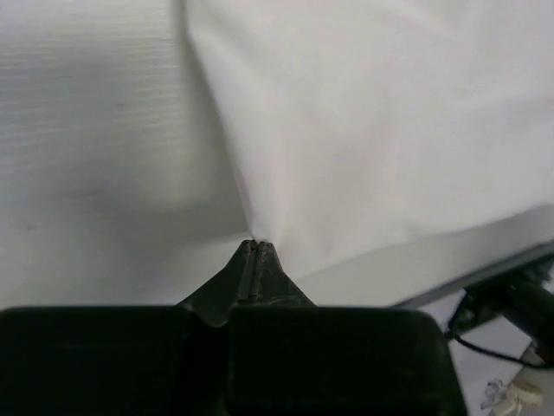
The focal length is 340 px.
Which is nearer in depth, the spot at x=265, y=172 or the spot at x=279, y=48? Answer in a sentence.
Answer: Comparing the spot at x=265, y=172 and the spot at x=279, y=48, the smaller distance from the camera belongs to the spot at x=279, y=48.
I need to know which of the spot at x=324, y=188 and the spot at x=417, y=212 is farther from the camera. Answer in a sentence.
Answer: For the spot at x=324, y=188 versus the spot at x=417, y=212, the deeper object is the spot at x=417, y=212.
What's the distance from my viewpoint to the spot at x=127, y=168? Answer in a sentence.
Answer: The distance from the camera to the spot at x=127, y=168 is 159 millimeters.
Now find how far the spot at x=324, y=188 is from the spot at x=127, y=168. Answer in a sentence.
Answer: The real-world distance between the spot at x=127, y=168 and the spot at x=324, y=188 is approximately 111 millimeters.
Where along the depth axis is the spot at x=443, y=71, counting from the camera? Tell me briefly.
Answer: The spot at x=443, y=71 is at a depth of 208 millimeters.
What distance separates the spot at x=370, y=158 from the camera? Answer in a sentence.
Answer: The photo places the spot at x=370, y=158 at a depth of 214 millimeters.
I want to know how far the spot at x=370, y=158 is from the spot at x=265, y=172. Answer in a sentence.
Answer: The spot at x=265, y=172 lies at a distance from the spot at x=370, y=158 of about 76 millimeters.
